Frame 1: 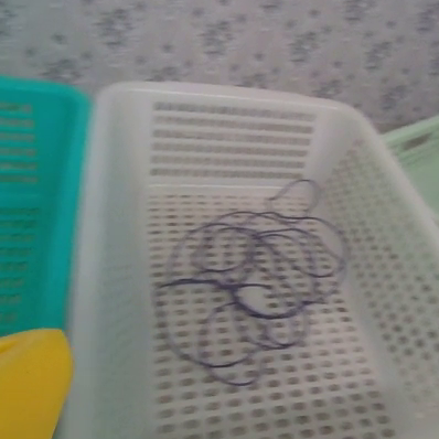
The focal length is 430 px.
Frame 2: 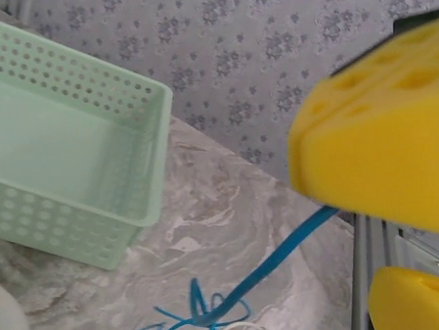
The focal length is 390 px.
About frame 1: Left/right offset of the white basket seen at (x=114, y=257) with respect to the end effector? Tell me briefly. Something like 112 millimetres left.
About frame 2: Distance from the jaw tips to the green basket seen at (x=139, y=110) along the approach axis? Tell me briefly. Approx. 426 millimetres.
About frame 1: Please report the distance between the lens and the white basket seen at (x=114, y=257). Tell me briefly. The white basket seen at (x=114, y=257) sits about 286 millimetres away.
